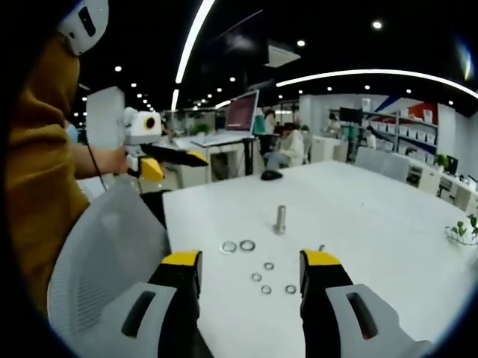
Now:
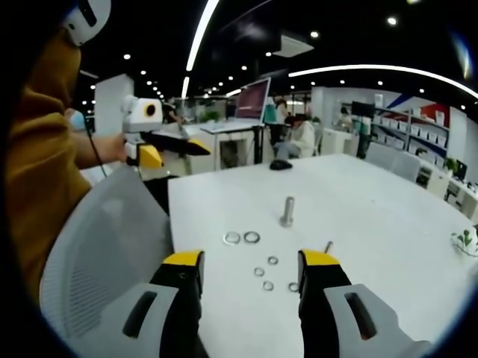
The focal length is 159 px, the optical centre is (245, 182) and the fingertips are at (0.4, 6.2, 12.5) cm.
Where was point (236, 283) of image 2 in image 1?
[234, 288]
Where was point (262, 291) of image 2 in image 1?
[260, 295]
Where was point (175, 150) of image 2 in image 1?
[175, 162]
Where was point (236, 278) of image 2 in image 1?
[234, 284]
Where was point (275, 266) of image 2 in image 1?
[271, 271]
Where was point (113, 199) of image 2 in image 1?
[112, 213]
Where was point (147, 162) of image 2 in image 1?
[148, 174]
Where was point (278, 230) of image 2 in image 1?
[272, 237]
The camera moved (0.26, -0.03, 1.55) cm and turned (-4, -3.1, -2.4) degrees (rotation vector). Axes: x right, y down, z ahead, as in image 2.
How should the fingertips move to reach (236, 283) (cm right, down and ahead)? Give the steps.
In image 1: (234, 288)
Lens distortion: too large to triangulate
Estimated depth ≈ 20.9 cm
Right of the camera ≈ -1.4 cm
Down from the camera ≈ 15.6 cm
From the fingertips = (right, down, depth) - fingertips = (-1.4, 15.6, 20.9) - (0.4, 6.2, 12.5) = (-1.8, 9.4, 8.4) cm
Between the fingers? no
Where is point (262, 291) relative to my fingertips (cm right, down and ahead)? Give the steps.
In image 1: (260, 295)
Lens distortion: too large to triangulate
Estimated depth ≈ 19.4 cm
Right of the camera ≈ 2.5 cm
Down from the camera ≈ 16.2 cm
From the fingertips = (right, down, depth) - fingertips = (2.5, 16.2, 19.4) - (0.4, 6.2, 12.5) = (2.1, 10.0, 6.9) cm
Between the fingers? no
